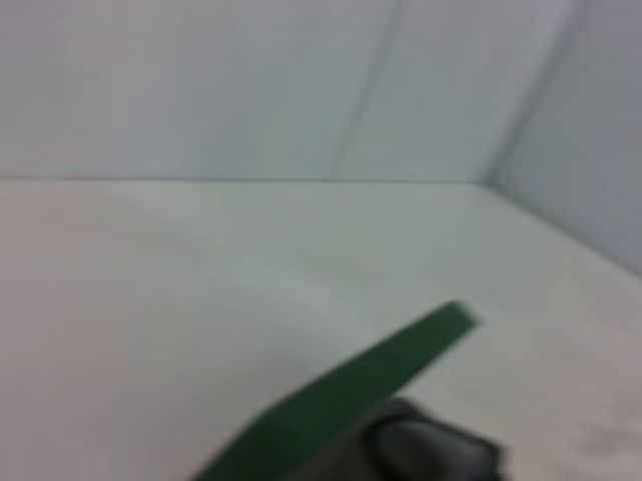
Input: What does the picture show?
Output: A blurry view of a pale, mostly bare surface with light grey panels behind it, and a dark green strip and a black part at the bottom edge.
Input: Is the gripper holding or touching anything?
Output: It doesn't appear to be holding anything that can be seen.
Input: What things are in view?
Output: Pale surface, light grey panels, dark green strip, black part
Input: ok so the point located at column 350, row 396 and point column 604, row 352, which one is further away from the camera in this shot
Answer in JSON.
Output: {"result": "point column 604, row 352"}
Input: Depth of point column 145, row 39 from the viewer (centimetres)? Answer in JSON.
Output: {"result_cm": 39}
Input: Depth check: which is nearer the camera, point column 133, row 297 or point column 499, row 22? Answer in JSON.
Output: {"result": "point column 133, row 297"}
